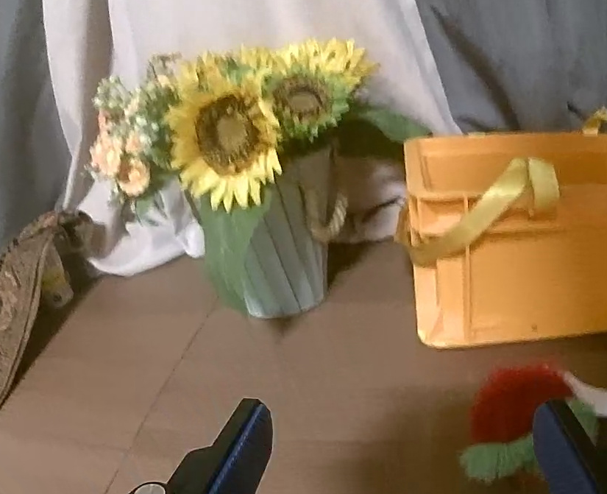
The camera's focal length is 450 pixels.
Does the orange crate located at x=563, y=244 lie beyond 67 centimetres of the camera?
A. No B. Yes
A
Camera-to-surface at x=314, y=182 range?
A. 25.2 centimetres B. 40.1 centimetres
B
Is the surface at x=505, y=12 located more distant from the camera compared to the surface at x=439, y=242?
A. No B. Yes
B
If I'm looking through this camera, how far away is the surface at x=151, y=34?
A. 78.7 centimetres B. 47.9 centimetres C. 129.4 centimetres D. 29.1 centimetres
B
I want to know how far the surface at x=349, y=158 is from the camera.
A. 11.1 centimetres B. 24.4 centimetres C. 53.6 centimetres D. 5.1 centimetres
C
